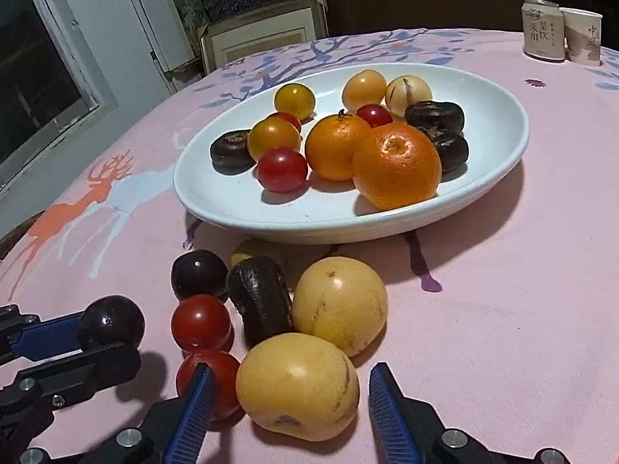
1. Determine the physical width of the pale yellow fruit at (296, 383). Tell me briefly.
roughly 0.041 m
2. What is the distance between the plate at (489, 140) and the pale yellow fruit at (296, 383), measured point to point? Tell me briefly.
Estimated: 0.204 m.
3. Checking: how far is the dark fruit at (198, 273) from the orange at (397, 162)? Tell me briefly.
Roughly 0.114 m in a straight line.
